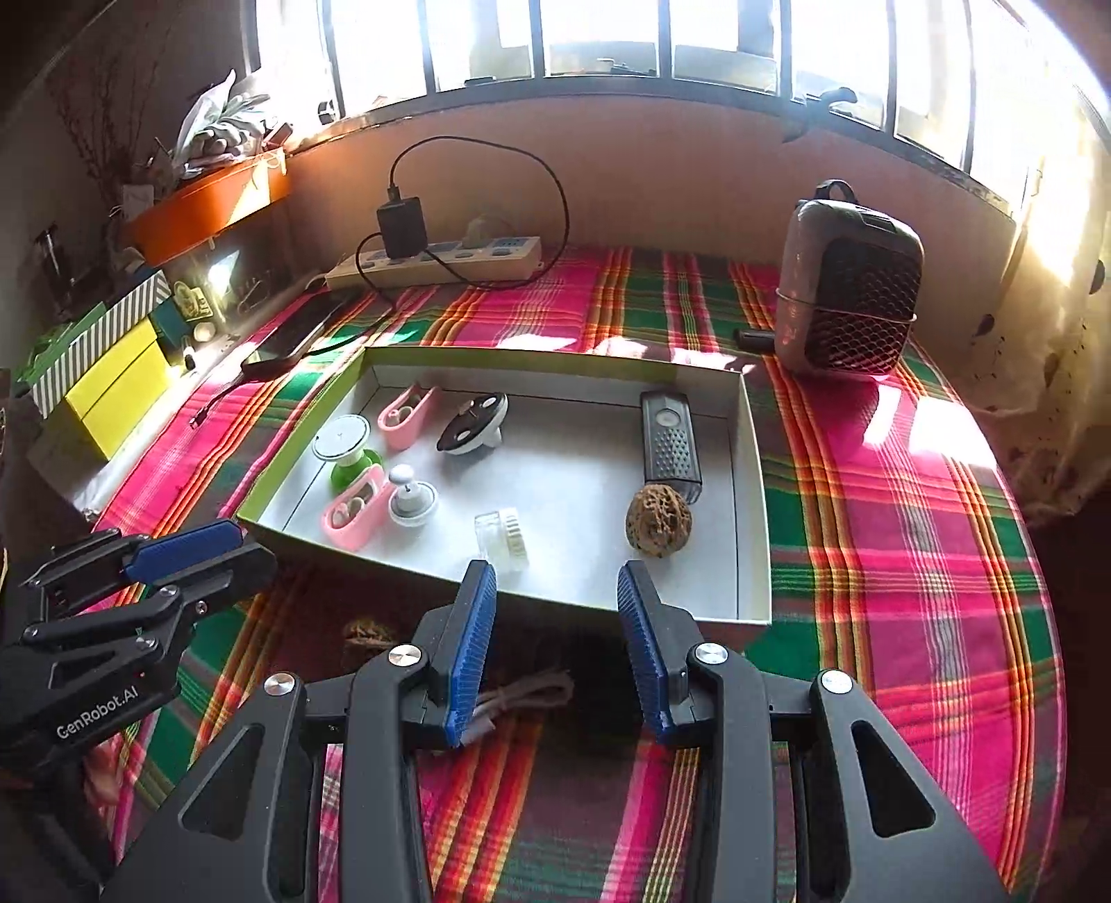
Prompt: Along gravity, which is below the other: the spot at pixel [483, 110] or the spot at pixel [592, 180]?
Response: The spot at pixel [592, 180] is lower.

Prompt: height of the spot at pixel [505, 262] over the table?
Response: Its height is 20 mm.

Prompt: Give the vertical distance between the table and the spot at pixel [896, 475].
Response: Its height is 0 mm.

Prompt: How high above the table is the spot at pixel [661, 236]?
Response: It's 17 mm up.

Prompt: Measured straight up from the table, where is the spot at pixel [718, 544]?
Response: It's 0 mm up.

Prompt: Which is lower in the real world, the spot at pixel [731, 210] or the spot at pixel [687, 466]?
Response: The spot at pixel [687, 466] is lower.

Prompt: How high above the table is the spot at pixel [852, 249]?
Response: It's 108 mm up.

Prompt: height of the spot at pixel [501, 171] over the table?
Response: It's 100 mm up.

